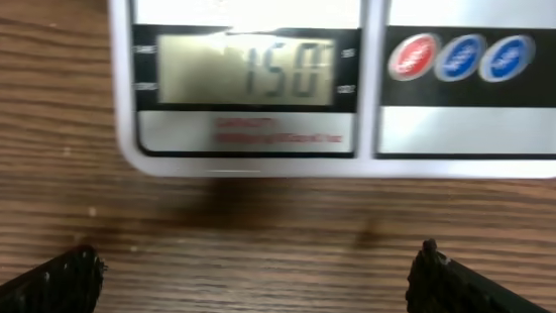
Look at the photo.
Query: Which is closest to the camera between pixel (453, 200) and pixel (175, 72)? Answer in a sentence.
Result: Pixel (175, 72) is the nearer one.
Query: Which is closest to the camera between pixel (102, 3) and pixel (436, 310)? Answer in a sentence.
Result: Pixel (436, 310) is the nearer one.
Query: What's the z-distance of pixel (313, 140) from the camera, in cm? A rough figure will do. Answer in a sentence.
Result: It's roughly 10 cm from the lens.
Query: Tell me how far it is between pixel (188, 124) and pixel (313, 140). Measure in cm. A rough figure will do. Tell me briefly.
Result: 4 cm or so.
Query: how about pixel (140, 100), is it farther than 5 cm from the camera
Return a boolean.
Result: True
